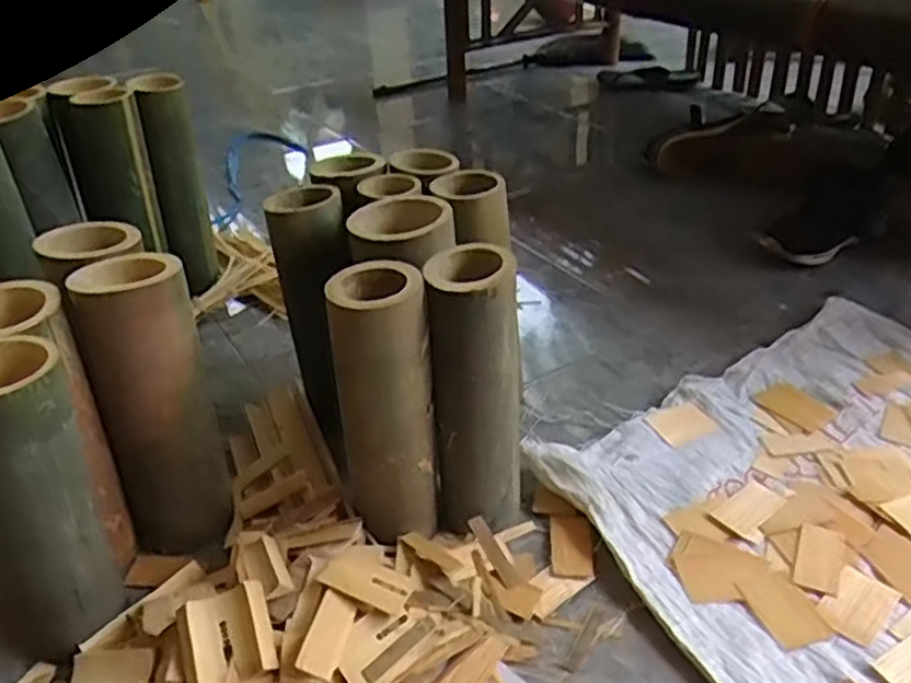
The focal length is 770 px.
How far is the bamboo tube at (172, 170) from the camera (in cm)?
106.4
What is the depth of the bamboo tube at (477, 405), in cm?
72.3
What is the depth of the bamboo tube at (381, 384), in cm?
68.6
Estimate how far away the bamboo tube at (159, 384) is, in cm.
70.4
